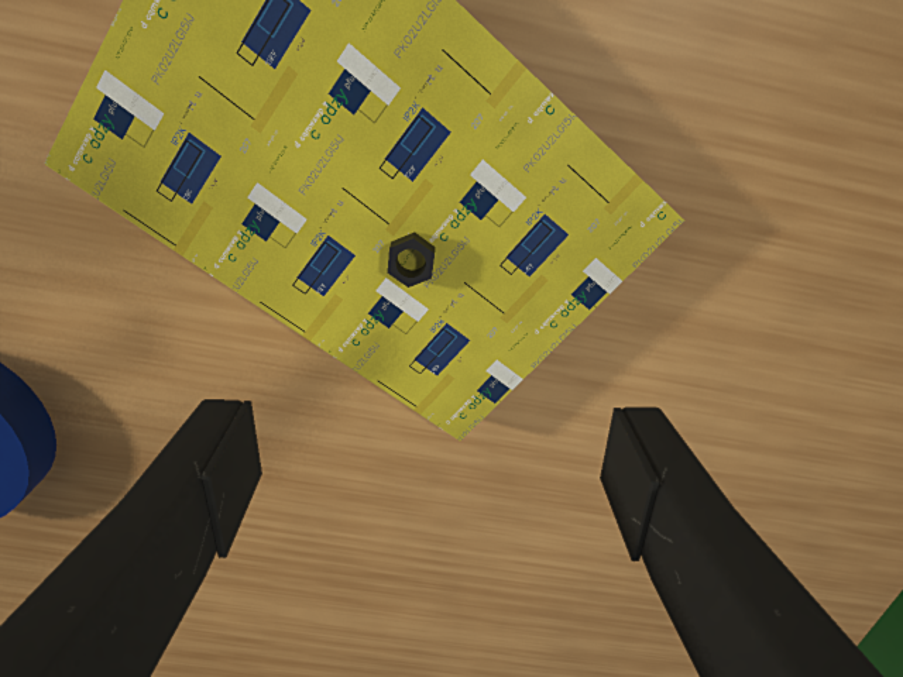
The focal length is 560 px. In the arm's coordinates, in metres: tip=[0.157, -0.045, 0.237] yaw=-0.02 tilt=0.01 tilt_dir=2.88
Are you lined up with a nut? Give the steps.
Nut: at (411, 274)
Where the gripper would land: (439, 247)
Error right in the image: about -0.012 m
Error up in the image: about -0.010 m
Image right, in the arm's axes = (cos(yaw), sin(yaw)) = (cos(-0.02), sin(-0.02)) = (1.000, -0.020)
Image up, in the arm's axes = (-sin(yaw), cos(yaw)) = (0.020, 1.000)
Move = error right * image right + error up * image up = -0.012 * (1.000, -0.020) + (-0.010) * (0.020, 1.000) = (-0.012, -0.010) m
Goal = tip + move = (0.157, -0.045) + (-0.012, -0.010) = (0.145, -0.055) m
Length of the move = sqrt((-0.012)^2 + (-0.010)^2) = 0.016 m
Lined up (within 0.02 m)? 0.016 < 0.02, so yes
